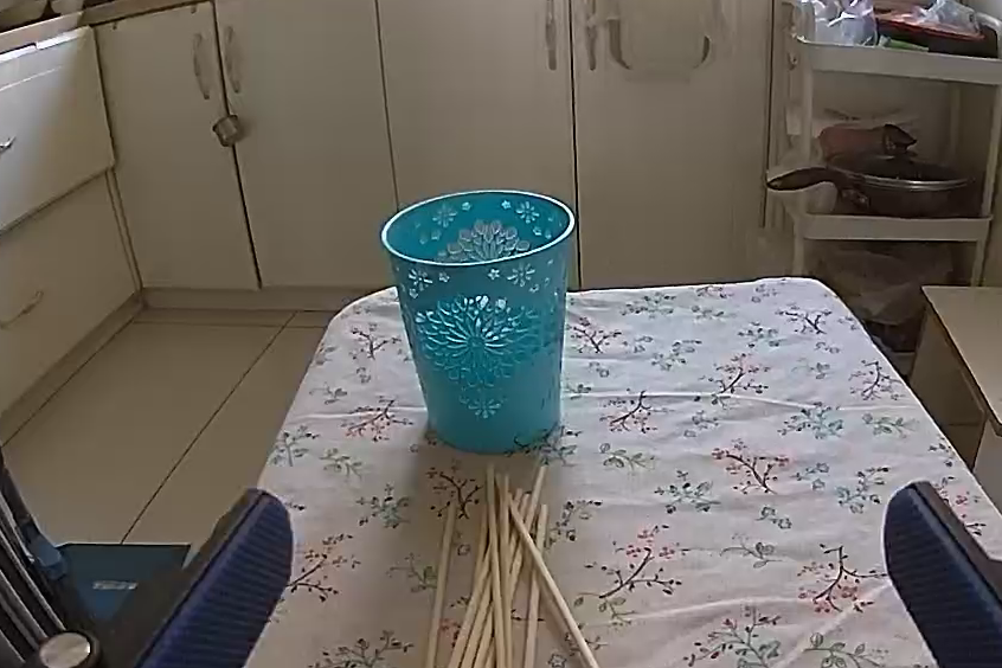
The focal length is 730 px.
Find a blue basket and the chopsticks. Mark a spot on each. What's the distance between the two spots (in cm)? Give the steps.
Blue basket: pixel (486, 321), depth: about 45.0 cm
Chopsticks: pixel (501, 609), depth: about 36.7 cm
Gap in the image plane: about 15.4 cm
Depth gap = 45.0 - 36.7 = 8.3 cm
Distance = sqrt(gap in the image plane^2 + depth gap^2) = sqrt(15.4^2 + 8.3^2) = 17.5 cm
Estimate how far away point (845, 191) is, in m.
1.126
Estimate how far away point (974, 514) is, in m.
0.410
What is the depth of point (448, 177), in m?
1.406
